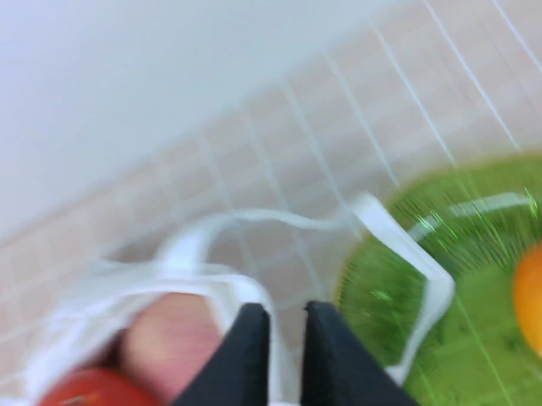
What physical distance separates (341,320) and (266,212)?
0.336 m

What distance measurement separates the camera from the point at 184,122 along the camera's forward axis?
1.582ft

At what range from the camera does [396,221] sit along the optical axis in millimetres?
356

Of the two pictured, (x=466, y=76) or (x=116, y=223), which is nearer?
(x=466, y=76)

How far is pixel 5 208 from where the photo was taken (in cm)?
48.6

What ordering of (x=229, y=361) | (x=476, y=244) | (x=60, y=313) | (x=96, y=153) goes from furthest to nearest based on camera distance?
(x=96, y=153)
(x=476, y=244)
(x=60, y=313)
(x=229, y=361)

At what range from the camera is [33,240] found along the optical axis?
50.6 cm

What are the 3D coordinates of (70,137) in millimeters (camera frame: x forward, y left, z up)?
(444, 166, 54)

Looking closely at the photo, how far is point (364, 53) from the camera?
0.448m

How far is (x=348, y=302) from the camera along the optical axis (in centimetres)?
37.6

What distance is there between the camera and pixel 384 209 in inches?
13.92

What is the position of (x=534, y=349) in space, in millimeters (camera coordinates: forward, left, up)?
(322, -160, -89)

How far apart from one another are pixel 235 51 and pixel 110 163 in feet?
0.514

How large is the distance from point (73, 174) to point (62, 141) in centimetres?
4.8

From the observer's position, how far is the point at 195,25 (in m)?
0.393

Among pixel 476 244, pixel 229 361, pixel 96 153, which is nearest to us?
pixel 229 361

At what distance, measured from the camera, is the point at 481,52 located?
0.417 metres

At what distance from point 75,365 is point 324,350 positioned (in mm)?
265

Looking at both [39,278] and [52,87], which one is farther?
[39,278]

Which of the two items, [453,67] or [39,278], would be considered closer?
[453,67]

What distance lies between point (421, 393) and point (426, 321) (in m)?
0.049

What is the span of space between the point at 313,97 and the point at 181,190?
5.56 inches

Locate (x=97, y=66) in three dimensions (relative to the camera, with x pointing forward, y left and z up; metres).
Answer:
(0.391, 0.126, 0.100)
